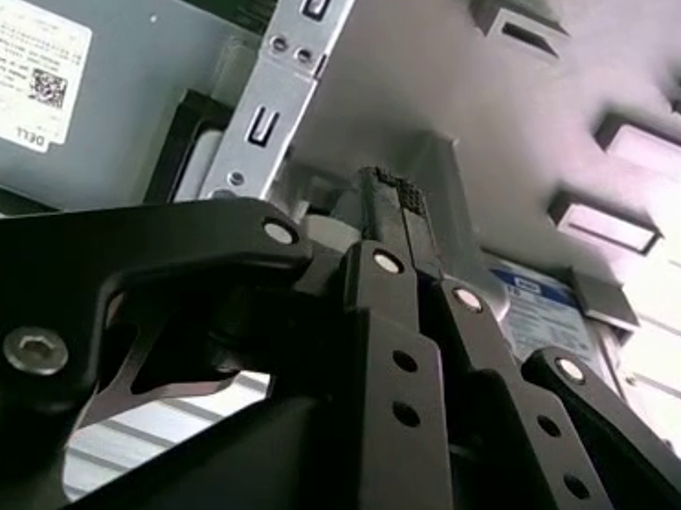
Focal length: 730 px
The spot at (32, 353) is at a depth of 7.4 cm.
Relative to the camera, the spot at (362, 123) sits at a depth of 37.2 cm.
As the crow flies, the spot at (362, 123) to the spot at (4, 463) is 31.5 cm.
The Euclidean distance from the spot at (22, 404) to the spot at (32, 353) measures 0.7 cm.
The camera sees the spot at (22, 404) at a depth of 6.8 cm.
